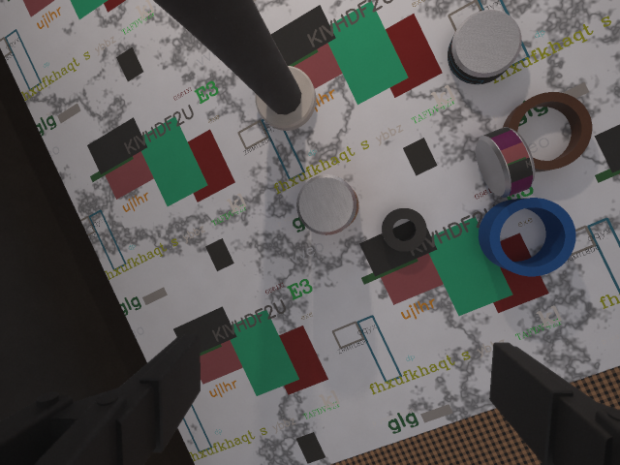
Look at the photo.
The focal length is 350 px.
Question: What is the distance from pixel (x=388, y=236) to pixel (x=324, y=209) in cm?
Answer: ~12.9 cm

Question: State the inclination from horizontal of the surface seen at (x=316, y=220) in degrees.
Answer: ~0°

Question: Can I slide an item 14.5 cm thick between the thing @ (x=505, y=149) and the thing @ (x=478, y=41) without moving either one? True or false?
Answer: False

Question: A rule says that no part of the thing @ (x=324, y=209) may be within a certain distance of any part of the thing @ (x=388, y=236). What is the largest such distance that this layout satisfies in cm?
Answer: ~3.9 cm

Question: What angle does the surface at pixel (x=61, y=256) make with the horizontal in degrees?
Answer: ~90°

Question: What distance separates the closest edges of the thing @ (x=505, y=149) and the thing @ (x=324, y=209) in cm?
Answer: ~17.1 cm

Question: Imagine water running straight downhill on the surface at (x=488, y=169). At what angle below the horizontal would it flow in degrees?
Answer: ~90°

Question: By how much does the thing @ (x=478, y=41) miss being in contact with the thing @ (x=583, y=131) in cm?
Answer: ~4.7 cm

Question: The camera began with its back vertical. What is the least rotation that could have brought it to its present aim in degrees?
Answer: ~80°

